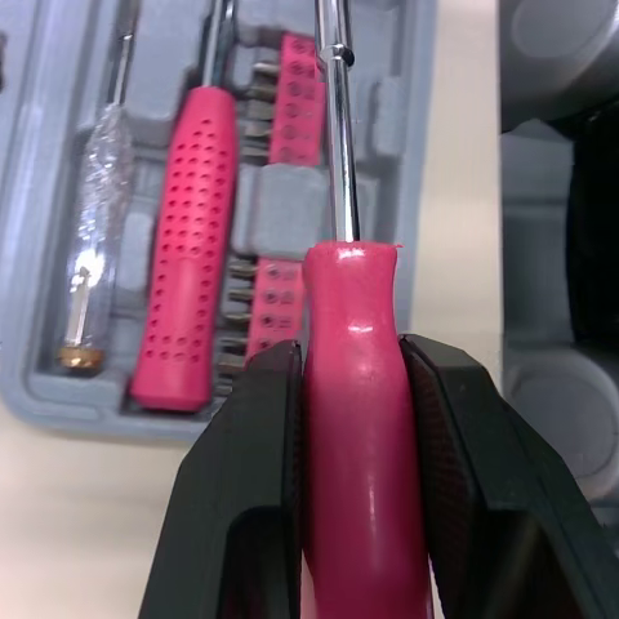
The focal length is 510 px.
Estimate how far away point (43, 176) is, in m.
0.152
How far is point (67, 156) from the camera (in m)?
0.154
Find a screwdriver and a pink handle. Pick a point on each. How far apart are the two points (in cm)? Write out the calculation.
Screwdriver: pixel (173, 374), depth ≈ 15.2 cm
Pink handle: pixel (364, 542), depth ≈ 7.2 cm
Offset across the image ≈ 5.1 cm
Depth offset = 15.2 - 7.2 = 8.0 cm
Straight-line distance = sqrt(offset across the image^2 + depth offset^2) = sqrt(5.1^2 + 8.0^2) = 9.5 cm
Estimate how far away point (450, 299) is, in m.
0.185
